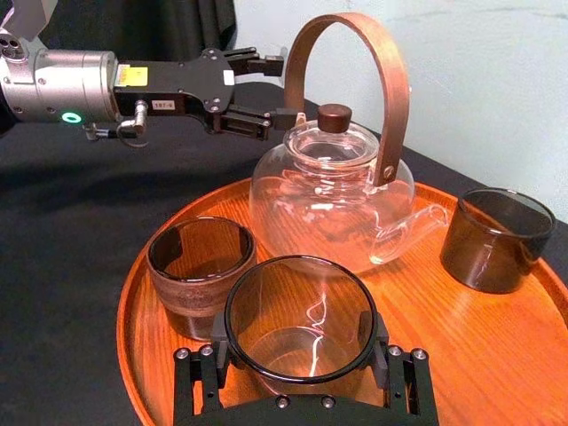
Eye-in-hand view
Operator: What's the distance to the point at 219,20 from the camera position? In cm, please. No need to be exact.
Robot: 91 centimetres
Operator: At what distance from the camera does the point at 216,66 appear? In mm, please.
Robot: 313 millimetres
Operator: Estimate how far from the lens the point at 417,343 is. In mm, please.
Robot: 239 millimetres
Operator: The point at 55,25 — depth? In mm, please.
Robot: 824 millimetres
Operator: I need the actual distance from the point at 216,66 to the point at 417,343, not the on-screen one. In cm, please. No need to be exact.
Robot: 28 centimetres
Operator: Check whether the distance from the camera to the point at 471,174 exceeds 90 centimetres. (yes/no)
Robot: No
